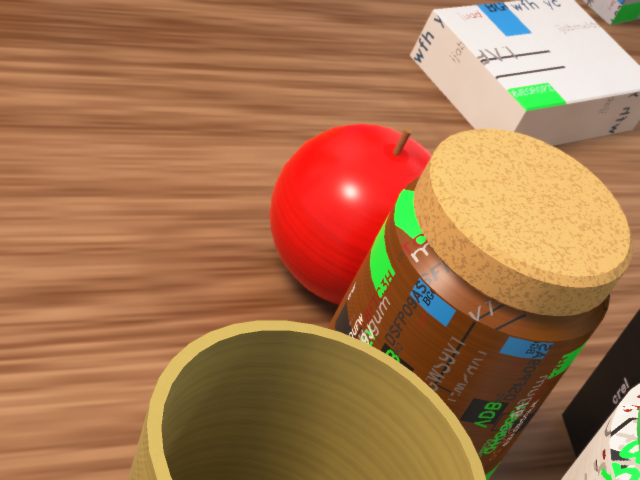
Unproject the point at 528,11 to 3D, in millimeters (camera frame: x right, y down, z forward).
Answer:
(94, -103, 666)

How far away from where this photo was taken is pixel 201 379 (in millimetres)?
327

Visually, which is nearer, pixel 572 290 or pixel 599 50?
pixel 572 290

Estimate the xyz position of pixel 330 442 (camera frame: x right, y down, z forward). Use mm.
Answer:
(2, 48, 351)

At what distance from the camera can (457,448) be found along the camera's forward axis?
1.074ft

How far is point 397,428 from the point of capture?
0.341 metres

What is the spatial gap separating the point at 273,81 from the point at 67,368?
7.52 inches

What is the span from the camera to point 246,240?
1.728 ft

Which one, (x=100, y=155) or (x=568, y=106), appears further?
(x=568, y=106)

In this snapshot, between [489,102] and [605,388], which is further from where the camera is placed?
[489,102]

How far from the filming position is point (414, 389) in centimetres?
33.5

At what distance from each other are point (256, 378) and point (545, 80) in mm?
325

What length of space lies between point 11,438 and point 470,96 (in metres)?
0.280

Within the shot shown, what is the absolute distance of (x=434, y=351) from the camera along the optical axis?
15.41 inches

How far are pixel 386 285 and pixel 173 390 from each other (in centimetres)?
10.0

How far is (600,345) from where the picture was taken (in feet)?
1.829

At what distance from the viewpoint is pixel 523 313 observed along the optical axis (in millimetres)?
383
